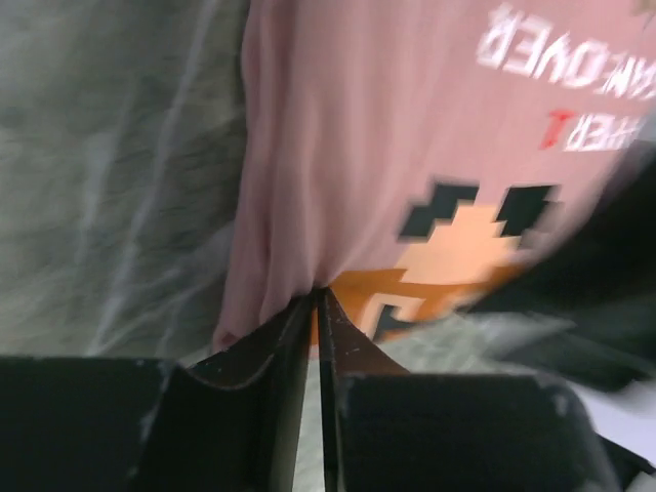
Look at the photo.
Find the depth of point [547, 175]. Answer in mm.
About 154 millimetres from the camera.
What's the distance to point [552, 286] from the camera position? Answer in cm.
Close to 19.5 centimetres.
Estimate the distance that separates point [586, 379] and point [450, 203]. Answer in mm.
Best guess: 120 millimetres.
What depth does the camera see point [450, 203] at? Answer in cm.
Its depth is about 13.5 centimetres.
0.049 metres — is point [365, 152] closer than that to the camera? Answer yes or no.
no
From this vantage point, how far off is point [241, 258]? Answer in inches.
The camera is 4.8 inches from point [241, 258].
